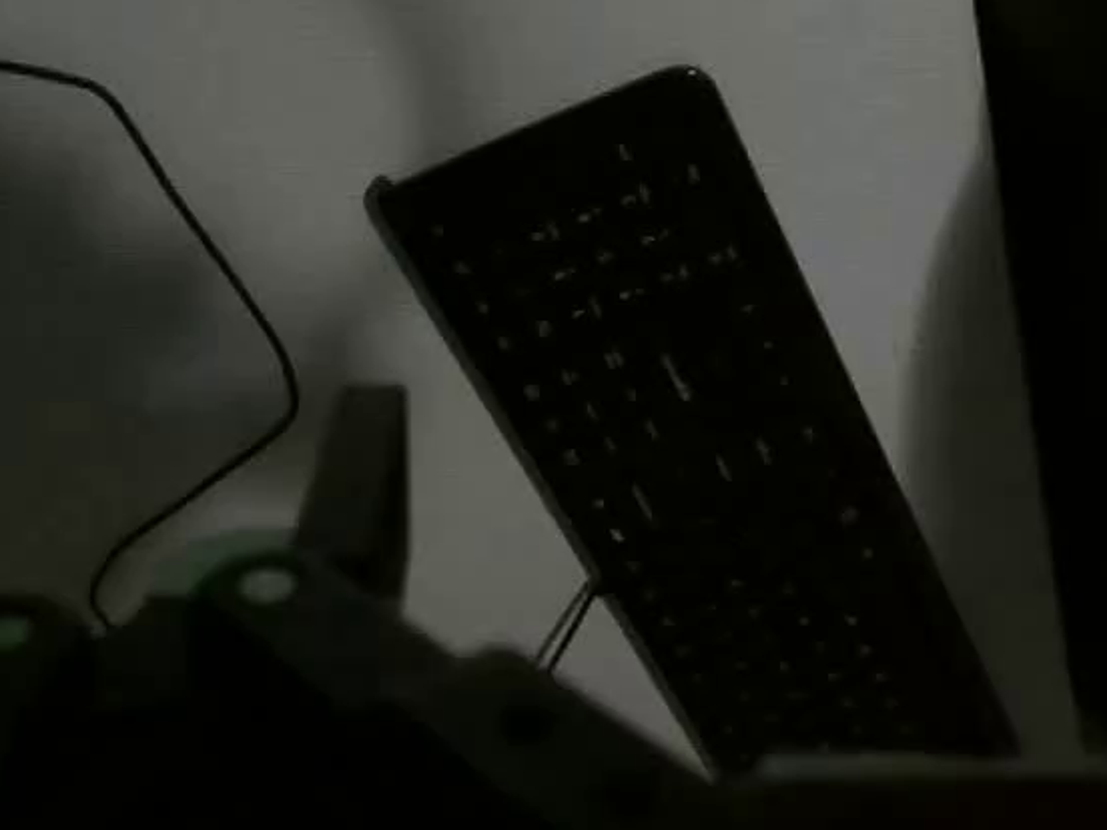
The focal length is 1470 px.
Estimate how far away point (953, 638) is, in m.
0.669
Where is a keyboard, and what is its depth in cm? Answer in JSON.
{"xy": [666, 367], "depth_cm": 59.9}
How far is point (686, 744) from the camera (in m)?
0.743
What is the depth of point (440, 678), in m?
0.097
